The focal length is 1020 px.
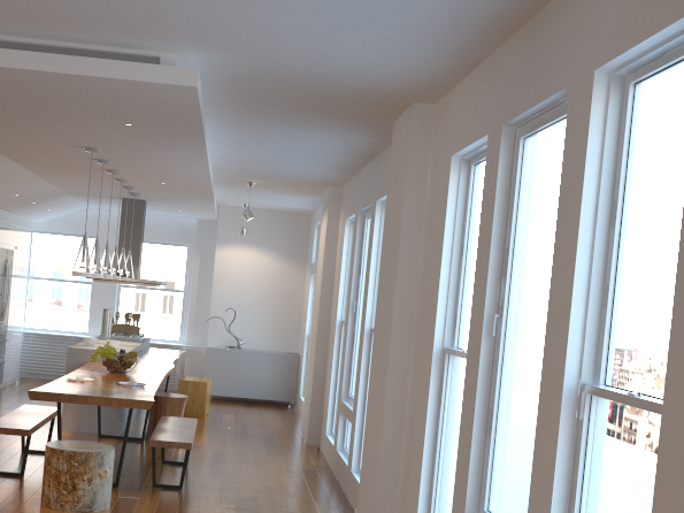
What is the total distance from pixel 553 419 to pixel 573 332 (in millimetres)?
293

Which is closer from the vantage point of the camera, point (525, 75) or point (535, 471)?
point (535, 471)

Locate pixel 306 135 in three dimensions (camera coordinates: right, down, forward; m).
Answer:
(-0.26, -0.88, 7.48)

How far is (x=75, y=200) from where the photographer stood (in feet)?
43.2

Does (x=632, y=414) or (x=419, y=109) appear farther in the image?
(x=419, y=109)

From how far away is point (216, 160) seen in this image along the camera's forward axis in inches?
368

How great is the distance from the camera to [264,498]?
754 cm

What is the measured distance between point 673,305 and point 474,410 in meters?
1.90

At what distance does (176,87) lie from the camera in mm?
5170

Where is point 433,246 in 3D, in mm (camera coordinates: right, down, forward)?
(497, -50, 5587)

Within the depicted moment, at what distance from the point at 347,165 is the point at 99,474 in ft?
11.9

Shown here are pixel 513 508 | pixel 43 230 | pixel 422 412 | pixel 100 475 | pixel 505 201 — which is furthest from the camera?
pixel 43 230

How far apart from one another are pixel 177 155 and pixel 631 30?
5.22m

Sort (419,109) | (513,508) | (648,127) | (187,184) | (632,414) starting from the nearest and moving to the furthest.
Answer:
(632,414), (648,127), (513,508), (419,109), (187,184)

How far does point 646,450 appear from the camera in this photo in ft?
9.17

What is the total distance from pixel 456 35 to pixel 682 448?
98.0 inches

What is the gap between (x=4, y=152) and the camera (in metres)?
8.58

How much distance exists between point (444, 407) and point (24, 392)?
8.76 m

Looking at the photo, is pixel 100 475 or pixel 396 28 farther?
pixel 100 475

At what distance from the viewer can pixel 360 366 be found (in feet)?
26.2

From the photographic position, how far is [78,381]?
7952mm

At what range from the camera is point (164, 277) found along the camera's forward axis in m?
15.0

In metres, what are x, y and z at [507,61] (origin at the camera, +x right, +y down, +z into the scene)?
(0.70, -0.82, 4.43)
